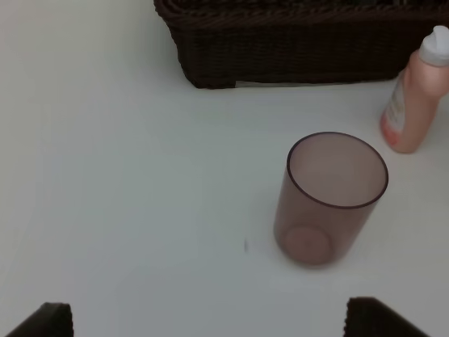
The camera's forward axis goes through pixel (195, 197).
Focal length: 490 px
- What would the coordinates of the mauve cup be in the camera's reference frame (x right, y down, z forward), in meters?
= (0.107, -0.011, 0.377)
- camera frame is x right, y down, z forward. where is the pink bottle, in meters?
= (0.193, -0.096, 0.419)
